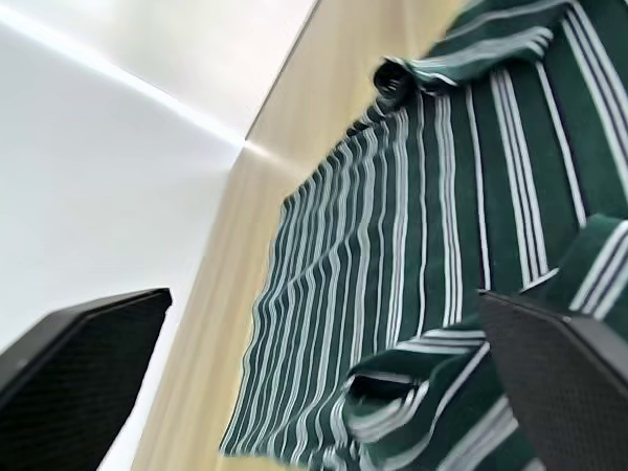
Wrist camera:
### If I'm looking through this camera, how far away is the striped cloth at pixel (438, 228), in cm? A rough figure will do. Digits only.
18

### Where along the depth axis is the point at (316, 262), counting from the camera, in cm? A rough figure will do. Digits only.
28

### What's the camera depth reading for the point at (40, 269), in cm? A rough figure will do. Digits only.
60

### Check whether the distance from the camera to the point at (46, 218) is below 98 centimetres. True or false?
true

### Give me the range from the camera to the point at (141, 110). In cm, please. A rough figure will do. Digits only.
82

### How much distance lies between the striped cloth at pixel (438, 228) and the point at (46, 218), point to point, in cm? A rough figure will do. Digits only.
76

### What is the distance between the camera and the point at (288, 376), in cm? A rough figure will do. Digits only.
25

